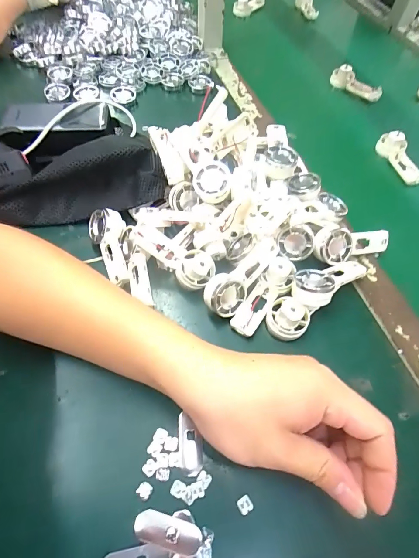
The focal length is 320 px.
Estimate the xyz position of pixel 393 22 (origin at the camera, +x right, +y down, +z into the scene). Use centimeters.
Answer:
(40.2, -55.9, 70.6)

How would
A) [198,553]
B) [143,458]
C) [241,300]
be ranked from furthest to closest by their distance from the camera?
[241,300] → [143,458] → [198,553]

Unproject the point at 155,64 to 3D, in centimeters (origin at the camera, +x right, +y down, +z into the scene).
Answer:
(-9.1, -36.3, 54.6)

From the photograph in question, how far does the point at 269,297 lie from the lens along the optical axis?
0.339m

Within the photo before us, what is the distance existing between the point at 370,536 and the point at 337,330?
0.166 m

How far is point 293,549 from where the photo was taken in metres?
0.238

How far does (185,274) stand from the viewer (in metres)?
0.331

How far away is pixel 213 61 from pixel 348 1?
20.02 inches

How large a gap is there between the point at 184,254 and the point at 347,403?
0.667ft

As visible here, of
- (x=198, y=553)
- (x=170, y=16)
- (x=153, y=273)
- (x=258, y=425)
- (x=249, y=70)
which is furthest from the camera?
(x=249, y=70)

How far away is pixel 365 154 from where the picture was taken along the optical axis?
50.2 cm

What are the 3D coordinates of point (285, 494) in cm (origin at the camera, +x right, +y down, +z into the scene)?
(6.0, 17.0, 25.5)

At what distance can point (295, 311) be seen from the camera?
0.306 m

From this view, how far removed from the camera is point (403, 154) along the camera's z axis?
0.465 m

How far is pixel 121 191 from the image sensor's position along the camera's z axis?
37.5 cm

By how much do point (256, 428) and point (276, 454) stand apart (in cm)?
2.0

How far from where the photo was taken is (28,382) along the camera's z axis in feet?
0.965

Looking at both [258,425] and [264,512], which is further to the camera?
[264,512]

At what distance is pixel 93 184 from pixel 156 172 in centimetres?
7.2

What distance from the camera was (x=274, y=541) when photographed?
0.239m

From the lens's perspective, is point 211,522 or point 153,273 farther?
point 153,273

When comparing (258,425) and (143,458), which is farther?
(143,458)
